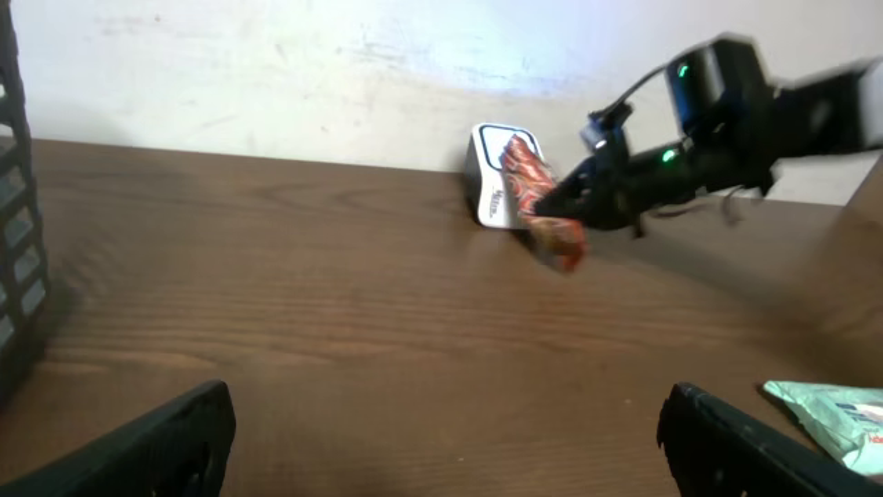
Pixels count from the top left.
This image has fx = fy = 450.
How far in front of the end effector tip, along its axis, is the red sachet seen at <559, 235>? around 13.6 inches
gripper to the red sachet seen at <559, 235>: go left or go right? right
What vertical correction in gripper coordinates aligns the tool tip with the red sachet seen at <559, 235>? down 4.5 inches
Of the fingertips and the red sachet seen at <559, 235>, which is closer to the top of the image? the red sachet seen at <559, 235>
